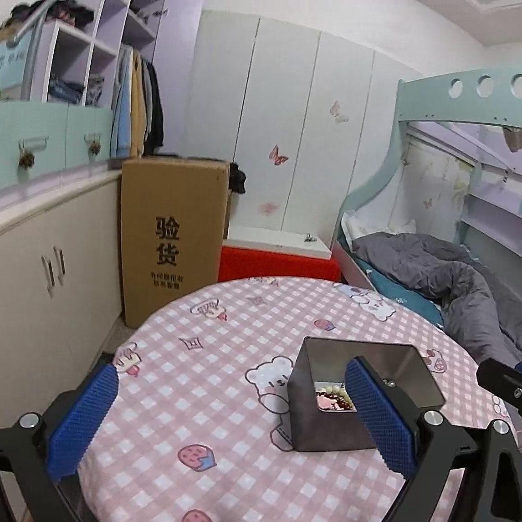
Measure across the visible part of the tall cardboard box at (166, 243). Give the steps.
True span: about 44.7 cm
Opposite edges: (121, 243), (222, 243)
Span in the image = 222 - 121 = 101 px
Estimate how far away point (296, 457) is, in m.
0.21
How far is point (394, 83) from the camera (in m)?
1.33
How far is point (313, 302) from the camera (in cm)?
46.0
